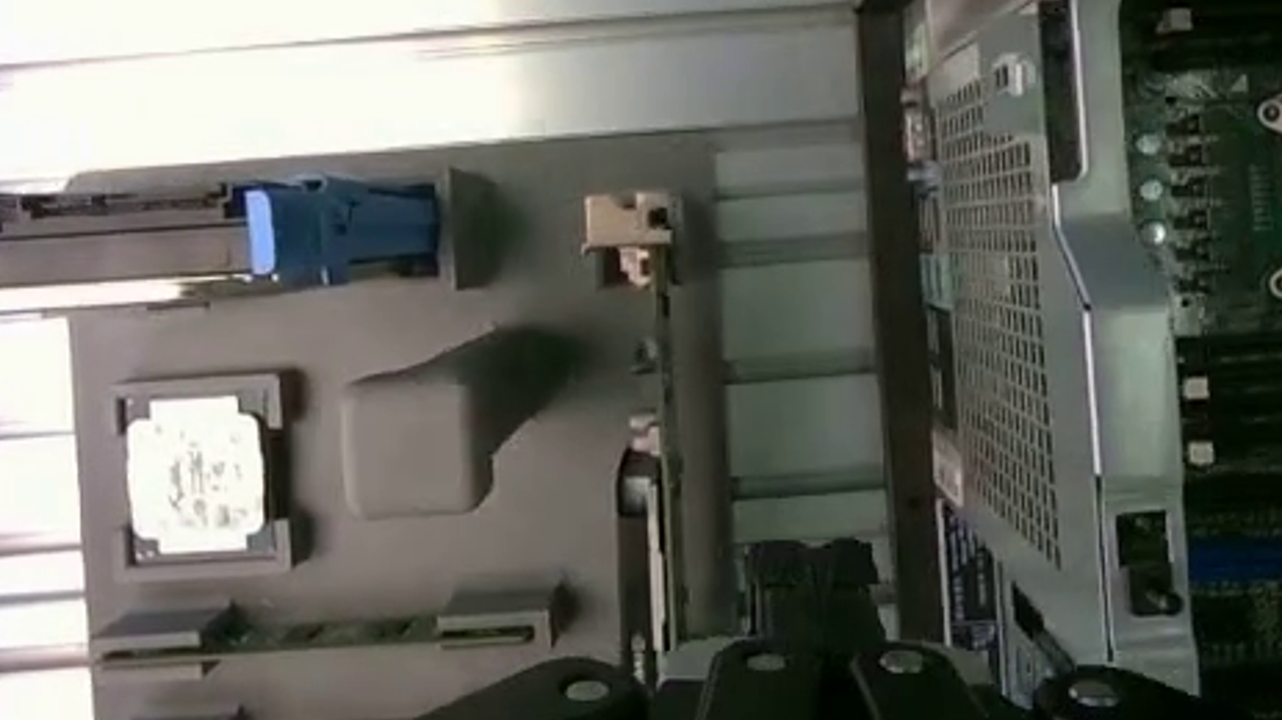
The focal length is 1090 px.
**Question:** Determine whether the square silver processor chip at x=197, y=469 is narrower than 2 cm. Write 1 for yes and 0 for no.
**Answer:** 0

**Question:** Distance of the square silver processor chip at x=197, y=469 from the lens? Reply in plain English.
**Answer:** Relative to the camera, the square silver processor chip at x=197, y=469 sits at a depth of 0.345 m.

